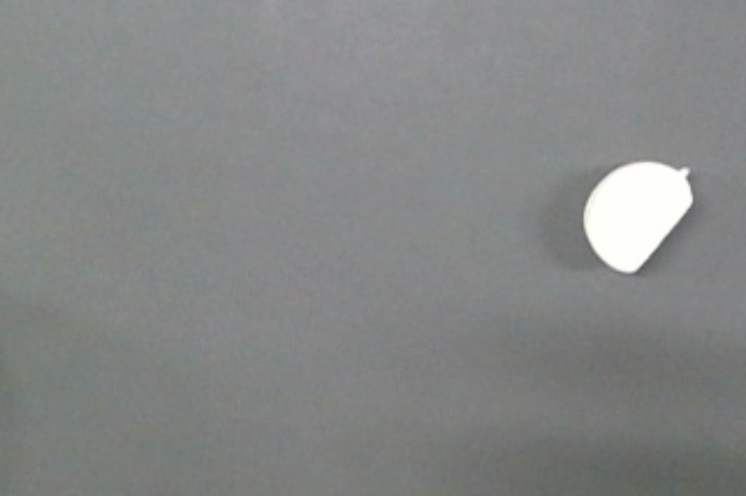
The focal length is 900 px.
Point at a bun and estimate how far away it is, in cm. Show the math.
Location: (635, 216)
Opposite edges: (596, 254), (670, 165)
Size in pixels = √((670 − 596)² + (254 − 165)²) = 116 px
Physical size ≈ 6.3 cm
Distance from the camera = focal length × physical size / size in pixels = 900 × 6.3 / 116 = 48.9 cm
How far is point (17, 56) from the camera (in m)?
0.507
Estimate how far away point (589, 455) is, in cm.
53.7
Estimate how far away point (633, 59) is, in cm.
50.3
